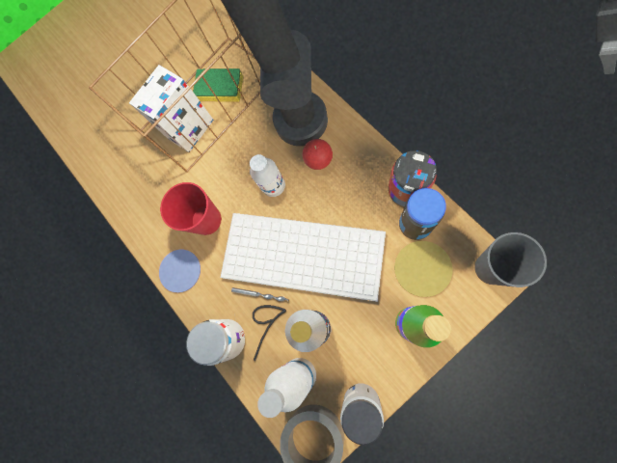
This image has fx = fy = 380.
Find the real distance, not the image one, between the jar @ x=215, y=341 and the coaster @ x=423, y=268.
~386 mm.
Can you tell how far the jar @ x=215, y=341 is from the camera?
~611 mm.
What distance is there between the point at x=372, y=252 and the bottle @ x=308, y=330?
~219 mm.
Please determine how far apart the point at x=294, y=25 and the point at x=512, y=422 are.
~1814 mm.
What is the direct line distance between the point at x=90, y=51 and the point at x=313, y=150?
~635 mm.
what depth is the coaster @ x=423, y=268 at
~687 mm.
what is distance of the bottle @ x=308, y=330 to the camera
~542 mm.
